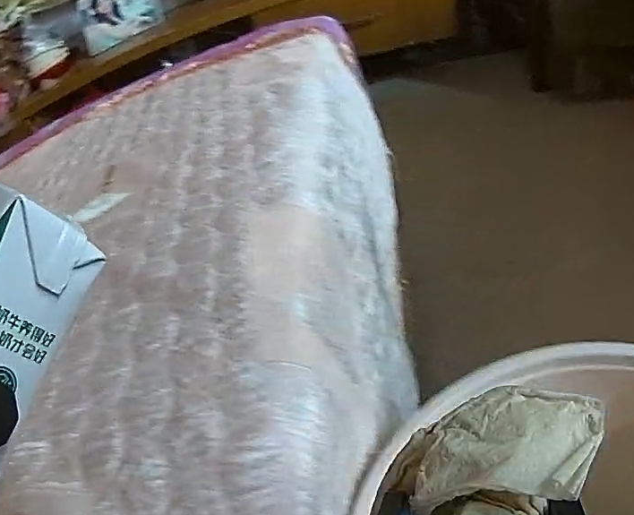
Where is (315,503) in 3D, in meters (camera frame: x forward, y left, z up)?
(0.199, 0.004, -0.094)

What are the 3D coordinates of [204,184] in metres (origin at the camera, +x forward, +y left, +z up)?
(0.412, 0.086, 0.056)

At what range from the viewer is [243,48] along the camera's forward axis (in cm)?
71.3

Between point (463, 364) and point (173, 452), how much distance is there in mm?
599

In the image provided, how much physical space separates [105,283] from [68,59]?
151.6 centimetres

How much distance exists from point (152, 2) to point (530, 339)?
1446mm

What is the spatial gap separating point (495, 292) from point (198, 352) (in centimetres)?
66.8

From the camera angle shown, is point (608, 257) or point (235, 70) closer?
point (235, 70)

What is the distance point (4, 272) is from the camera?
0.419 feet

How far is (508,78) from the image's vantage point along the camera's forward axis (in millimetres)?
1452

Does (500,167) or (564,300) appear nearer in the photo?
(564,300)

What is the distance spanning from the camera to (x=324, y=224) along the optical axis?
35.4cm

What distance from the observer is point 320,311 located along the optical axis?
0.948 ft

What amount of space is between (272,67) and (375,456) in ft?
1.50

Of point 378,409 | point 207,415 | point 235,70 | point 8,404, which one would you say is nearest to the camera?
point 8,404

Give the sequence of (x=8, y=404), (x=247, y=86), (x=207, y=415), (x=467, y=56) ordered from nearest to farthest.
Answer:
(x=8, y=404) < (x=207, y=415) < (x=247, y=86) < (x=467, y=56)

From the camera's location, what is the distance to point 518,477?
3.57 inches

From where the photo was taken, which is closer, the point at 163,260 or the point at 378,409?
the point at 378,409

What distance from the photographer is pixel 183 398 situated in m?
0.25

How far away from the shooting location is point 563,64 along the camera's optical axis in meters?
1.19

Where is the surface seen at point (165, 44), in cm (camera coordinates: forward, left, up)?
(141.6, 44.4, 59.1)

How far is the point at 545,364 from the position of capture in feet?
0.96

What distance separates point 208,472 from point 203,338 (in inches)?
3.12
